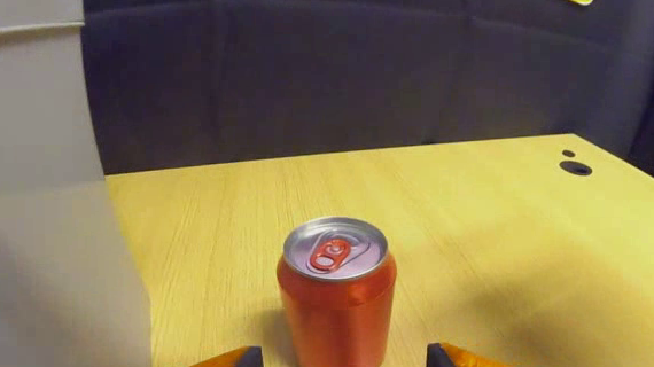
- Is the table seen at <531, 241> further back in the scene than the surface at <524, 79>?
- nope
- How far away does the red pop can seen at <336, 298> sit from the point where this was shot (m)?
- 0.173 meters
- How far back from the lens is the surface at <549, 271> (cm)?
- 30.5 centimeters
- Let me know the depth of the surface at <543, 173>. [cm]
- 48.4 centimeters
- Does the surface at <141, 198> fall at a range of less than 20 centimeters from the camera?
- nope
